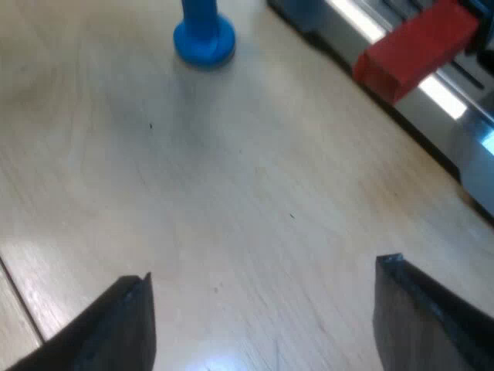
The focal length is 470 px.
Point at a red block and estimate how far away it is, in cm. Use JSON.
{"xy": [391, 67], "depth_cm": 18.5}
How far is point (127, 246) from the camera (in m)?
0.325
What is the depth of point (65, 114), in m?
0.373
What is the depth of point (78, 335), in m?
0.080
